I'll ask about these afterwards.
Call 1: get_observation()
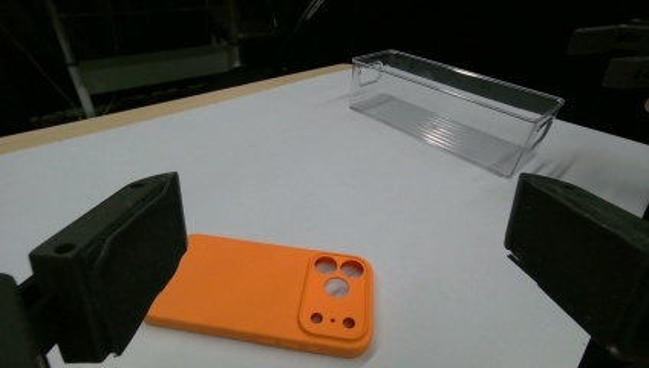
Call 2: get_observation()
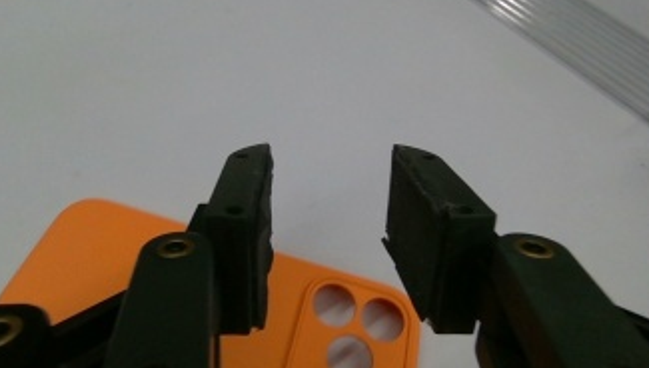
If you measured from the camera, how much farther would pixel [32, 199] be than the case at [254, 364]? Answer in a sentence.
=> The offset in depth of pixel [32, 199] relative to the case at [254, 364] is 35 mm.
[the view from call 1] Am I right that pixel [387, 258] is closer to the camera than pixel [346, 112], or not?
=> yep
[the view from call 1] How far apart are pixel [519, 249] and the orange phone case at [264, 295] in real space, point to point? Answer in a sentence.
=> Measured point to point, pixel [519, 249] and the orange phone case at [264, 295] are 171 mm apart.
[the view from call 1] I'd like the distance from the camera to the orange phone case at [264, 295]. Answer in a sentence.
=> From the lens, the orange phone case at [264, 295] is about 221 mm away.
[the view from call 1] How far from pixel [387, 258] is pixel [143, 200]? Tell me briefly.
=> Straight-line distance, pixel [143, 200] to pixel [387, 258]: 225 mm.
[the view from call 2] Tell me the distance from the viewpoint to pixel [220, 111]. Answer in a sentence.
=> Measured from the camera, pixel [220, 111] is 235 mm away.
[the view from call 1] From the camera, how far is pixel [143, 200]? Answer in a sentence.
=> The estimated depth of pixel [143, 200] from the camera is 74 mm.
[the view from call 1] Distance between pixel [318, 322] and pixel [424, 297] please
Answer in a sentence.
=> Pixel [424, 297] lies at a distance from pixel [318, 322] of about 83 mm.
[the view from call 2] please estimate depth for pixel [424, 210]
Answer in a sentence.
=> The distance between the camera and pixel [424, 210] comes out to 87 mm.
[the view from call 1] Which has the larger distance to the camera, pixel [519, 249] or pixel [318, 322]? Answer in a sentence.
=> Comparing pixel [519, 249] with pixel [318, 322], the object at greater depth is pixel [318, 322].
